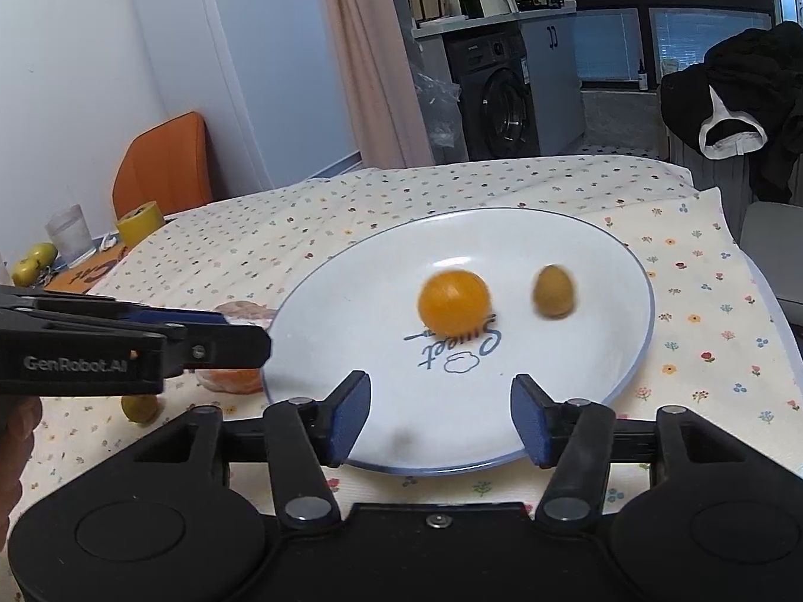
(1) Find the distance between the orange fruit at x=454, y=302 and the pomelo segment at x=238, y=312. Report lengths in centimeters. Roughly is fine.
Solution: 17 cm
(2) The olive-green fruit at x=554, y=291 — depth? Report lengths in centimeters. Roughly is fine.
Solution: 23 cm
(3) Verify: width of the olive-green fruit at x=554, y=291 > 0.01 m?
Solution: yes
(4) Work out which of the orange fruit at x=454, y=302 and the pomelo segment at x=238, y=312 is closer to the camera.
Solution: the orange fruit
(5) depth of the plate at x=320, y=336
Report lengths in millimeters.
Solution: 254 mm
